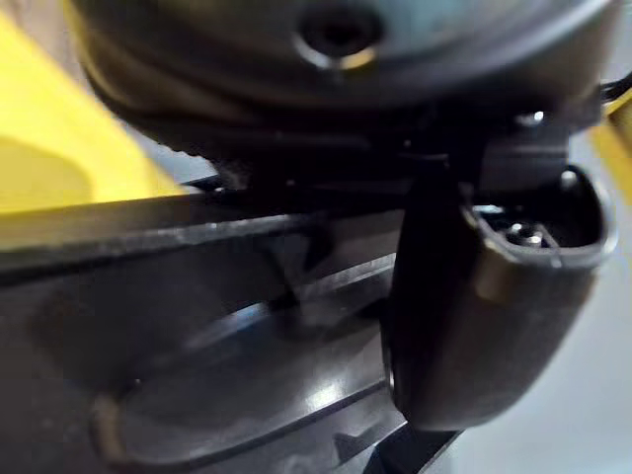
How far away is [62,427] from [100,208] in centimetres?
5.4

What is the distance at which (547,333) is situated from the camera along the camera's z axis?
2.15 inches

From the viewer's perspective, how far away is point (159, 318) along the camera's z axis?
0.223 ft

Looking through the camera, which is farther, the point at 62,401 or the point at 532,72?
the point at 62,401

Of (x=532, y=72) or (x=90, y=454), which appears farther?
(x=90, y=454)

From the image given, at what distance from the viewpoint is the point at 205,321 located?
73 millimetres

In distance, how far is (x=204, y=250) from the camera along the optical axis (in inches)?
2.51

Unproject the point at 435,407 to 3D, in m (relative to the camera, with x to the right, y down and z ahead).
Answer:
(0.025, 0.037, 0.071)

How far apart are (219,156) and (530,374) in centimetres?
8.1

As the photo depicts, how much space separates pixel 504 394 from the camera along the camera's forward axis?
67 mm

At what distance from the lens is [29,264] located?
0.052 metres

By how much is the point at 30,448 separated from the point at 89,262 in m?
0.057

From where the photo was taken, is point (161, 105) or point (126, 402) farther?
point (126, 402)

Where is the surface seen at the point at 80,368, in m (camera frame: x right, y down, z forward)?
(-0.056, 0.026, 0.066)

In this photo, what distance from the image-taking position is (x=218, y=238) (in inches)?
2.49

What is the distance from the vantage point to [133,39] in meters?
0.044

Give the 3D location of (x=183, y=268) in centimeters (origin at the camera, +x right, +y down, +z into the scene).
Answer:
(-3.2, 0.3, 6.4)

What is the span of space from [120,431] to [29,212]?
0.058 m

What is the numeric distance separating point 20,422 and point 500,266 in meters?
0.106

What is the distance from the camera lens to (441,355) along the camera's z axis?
0.062m
